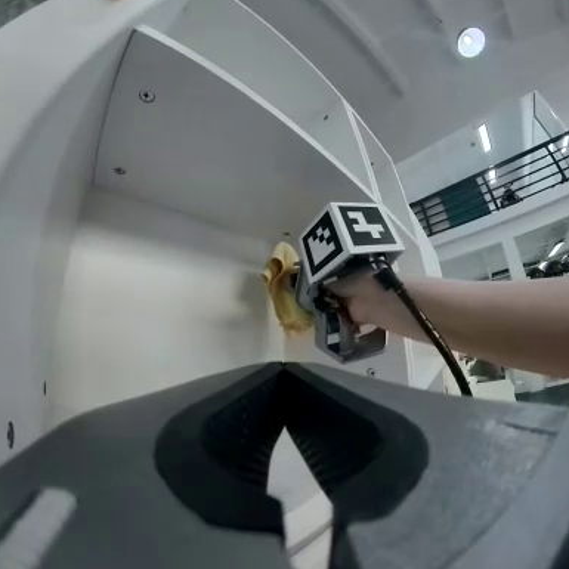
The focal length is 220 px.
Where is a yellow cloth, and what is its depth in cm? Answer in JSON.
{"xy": [294, 319], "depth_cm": 34.4}
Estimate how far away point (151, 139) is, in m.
0.215
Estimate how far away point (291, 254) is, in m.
0.368
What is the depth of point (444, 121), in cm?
309.3
